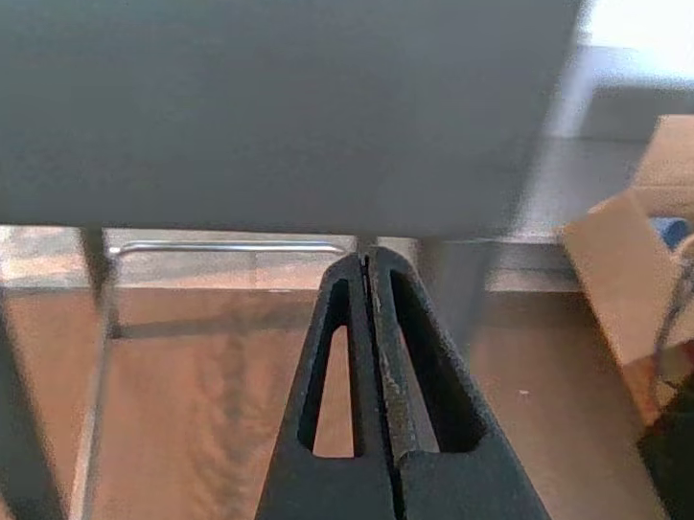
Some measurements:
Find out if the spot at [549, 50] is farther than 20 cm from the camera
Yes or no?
Yes.
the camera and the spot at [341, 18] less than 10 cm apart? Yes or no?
No.
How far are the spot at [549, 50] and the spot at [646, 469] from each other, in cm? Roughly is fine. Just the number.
78
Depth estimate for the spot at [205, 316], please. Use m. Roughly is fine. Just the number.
1.00
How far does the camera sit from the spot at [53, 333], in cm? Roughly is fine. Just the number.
94
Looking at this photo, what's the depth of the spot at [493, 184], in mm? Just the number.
334
